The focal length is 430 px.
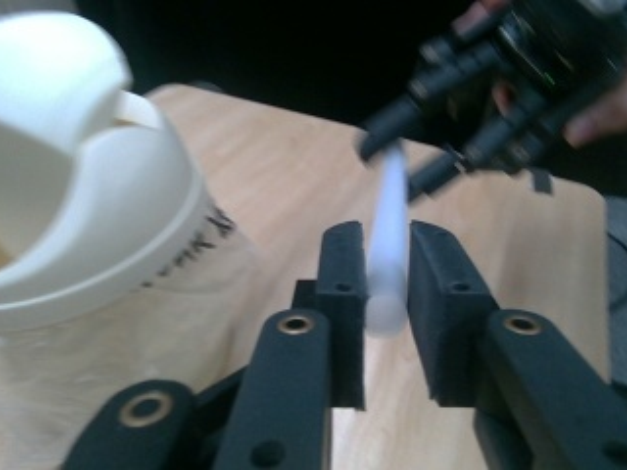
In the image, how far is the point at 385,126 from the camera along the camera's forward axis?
230mm

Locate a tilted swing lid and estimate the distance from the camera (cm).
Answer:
[32, 108], 16.9 cm

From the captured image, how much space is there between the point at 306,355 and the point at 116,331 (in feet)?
0.534

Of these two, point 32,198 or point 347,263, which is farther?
point 32,198

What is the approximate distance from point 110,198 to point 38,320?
2.24 inches

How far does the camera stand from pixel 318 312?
3.02 inches

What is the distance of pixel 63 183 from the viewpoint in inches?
7.28

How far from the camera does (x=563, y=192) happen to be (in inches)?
17.81

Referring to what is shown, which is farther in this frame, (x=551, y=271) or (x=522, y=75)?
(x=551, y=271)

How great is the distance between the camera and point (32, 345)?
0.185m

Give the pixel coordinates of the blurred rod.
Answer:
(390, 187)

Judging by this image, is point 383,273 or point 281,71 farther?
point 281,71

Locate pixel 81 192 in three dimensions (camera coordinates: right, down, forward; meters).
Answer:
(-0.090, -0.016, 0.172)

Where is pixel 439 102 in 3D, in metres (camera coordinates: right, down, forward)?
(0.072, -0.075, 0.237)

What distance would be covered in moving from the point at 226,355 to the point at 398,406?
122 mm

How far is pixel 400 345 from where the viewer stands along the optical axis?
31.1 cm

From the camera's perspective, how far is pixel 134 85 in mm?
1478

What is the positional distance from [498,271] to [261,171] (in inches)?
10.43

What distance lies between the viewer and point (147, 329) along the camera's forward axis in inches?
8.21
